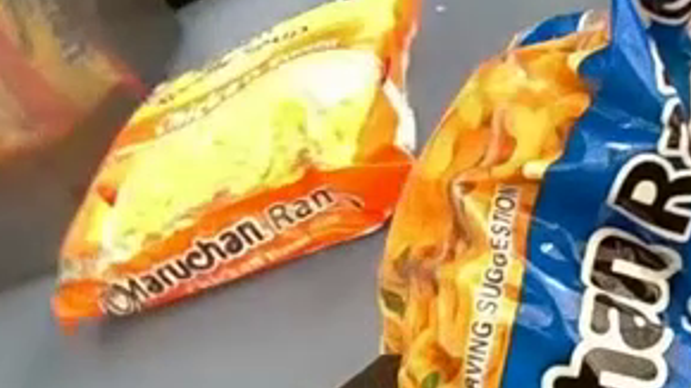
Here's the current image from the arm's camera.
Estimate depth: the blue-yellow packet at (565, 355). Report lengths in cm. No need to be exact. About 8 cm.
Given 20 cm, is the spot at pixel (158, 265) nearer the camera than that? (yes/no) No.
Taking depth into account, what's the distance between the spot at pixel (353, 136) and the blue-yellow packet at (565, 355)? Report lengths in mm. About 157 mm.
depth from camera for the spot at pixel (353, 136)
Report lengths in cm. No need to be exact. About 23 cm.
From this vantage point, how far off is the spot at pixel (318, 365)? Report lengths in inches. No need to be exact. About 8 in.
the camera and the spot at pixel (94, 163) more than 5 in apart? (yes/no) Yes.
